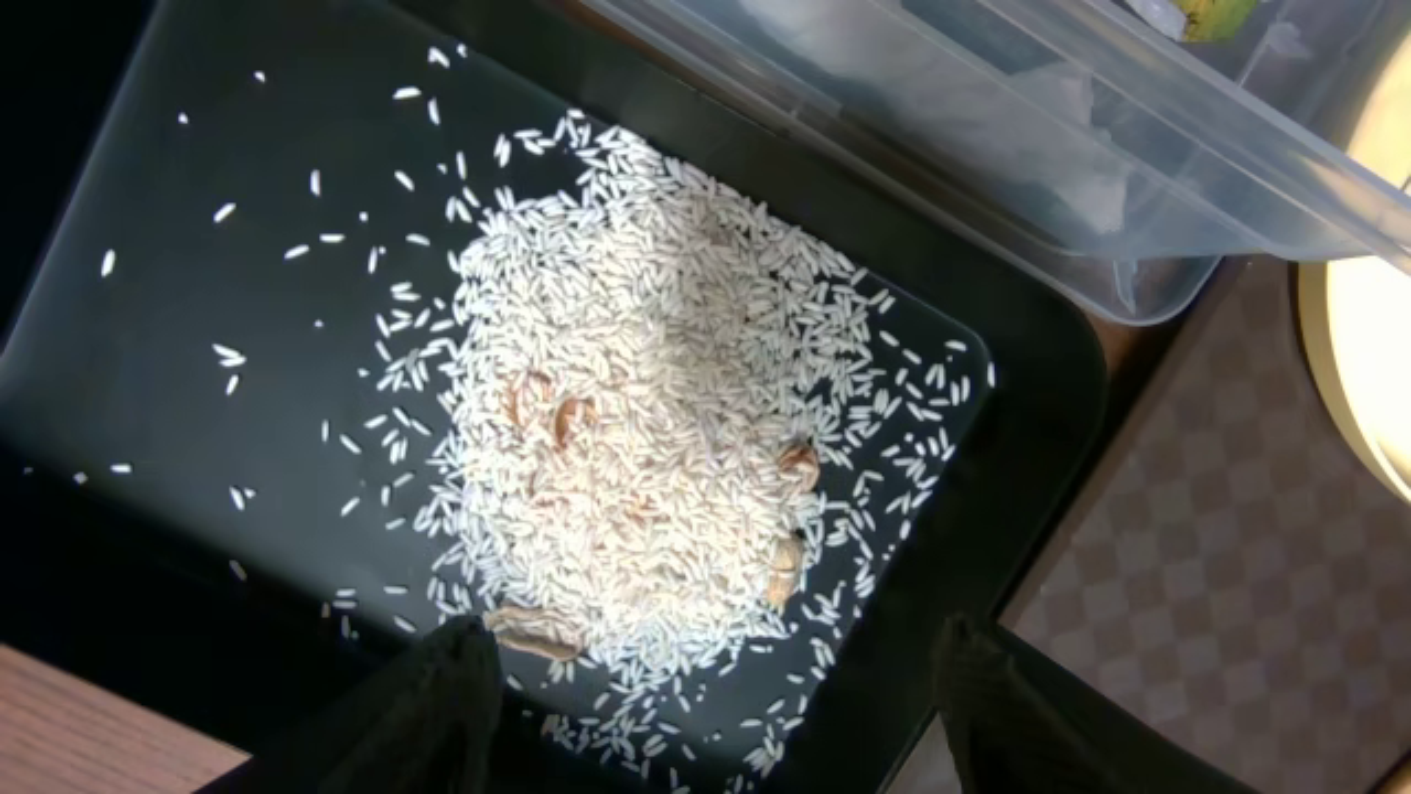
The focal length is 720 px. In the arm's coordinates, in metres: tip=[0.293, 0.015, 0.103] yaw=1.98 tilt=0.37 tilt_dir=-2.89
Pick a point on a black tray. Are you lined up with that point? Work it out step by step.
Black tray: at (91, 373)
Going straight down, the gripper lands at: (684, 483)
Gap right in the picture ≈ -0.164 m
Gap up in the picture ≈ 0.029 m
Picture right, in the arm's axes = (cos(yaw), sin(yaw)) = (cos(1.98), sin(1.98)) = (-0.398, 0.917)
Picture up, in the arm's axes = (-sin(yaw), cos(yaw)) = (-0.917, -0.398)
Move = gap right * picture right + gap up * picture up = -0.164 * (-0.398, 0.917) + 0.029 * (-0.917, -0.398) = (0.039, -0.162) m
New position = tip + move = (0.293, 0.015) + (0.039, -0.162) = (0.332, -0.147) m
Length of the move = sqrt(0.039^2 + (-0.162)^2) = 0.167 m
Lined up (within 0.02 m)? 0.167 >= 0.02, so no
